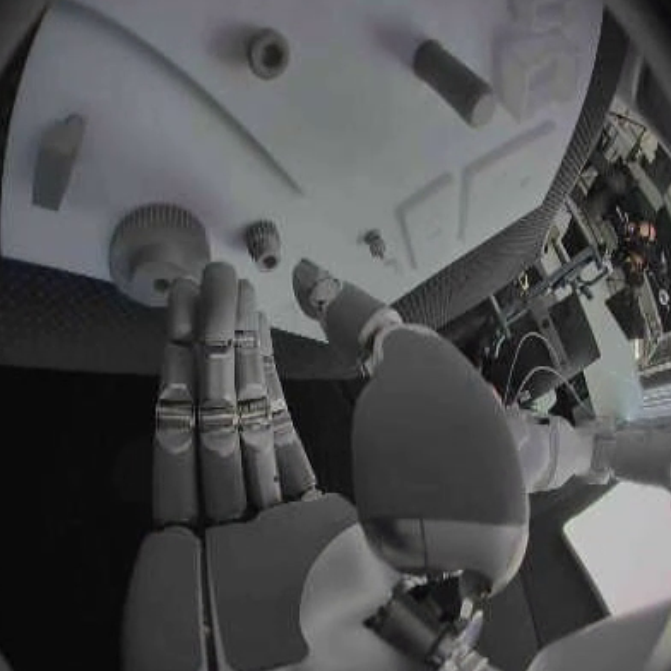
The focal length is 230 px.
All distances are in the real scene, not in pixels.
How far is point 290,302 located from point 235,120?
155mm

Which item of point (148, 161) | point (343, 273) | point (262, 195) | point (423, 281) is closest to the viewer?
point (148, 161)

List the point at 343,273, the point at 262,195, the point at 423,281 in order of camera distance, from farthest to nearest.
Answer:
the point at 423,281
the point at 343,273
the point at 262,195

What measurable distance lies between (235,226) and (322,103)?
0.077 metres

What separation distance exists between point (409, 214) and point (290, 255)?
0.331 ft

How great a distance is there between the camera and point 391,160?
133 millimetres

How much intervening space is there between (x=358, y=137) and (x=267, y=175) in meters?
0.052

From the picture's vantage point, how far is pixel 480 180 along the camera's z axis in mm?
168

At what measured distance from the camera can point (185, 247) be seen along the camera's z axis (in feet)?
0.336

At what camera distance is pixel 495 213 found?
22.9 centimetres

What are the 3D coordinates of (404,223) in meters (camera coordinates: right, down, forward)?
(0.060, -0.078, 0.189)

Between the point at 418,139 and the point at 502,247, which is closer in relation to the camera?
the point at 418,139

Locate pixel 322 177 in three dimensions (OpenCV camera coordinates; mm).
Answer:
(-7, -76, 127)

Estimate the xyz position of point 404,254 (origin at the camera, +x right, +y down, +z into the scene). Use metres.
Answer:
(0.076, -0.072, 0.243)

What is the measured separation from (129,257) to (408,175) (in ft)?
0.594

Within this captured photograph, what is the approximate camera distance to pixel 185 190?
95mm

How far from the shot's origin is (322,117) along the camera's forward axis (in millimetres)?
95

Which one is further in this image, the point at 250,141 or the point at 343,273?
the point at 343,273

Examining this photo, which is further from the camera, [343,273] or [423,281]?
[423,281]

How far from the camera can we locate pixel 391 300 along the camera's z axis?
1.104ft

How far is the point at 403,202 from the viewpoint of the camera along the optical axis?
174 mm

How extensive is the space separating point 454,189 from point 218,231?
0.185 meters

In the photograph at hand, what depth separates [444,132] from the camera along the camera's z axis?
0.405ft
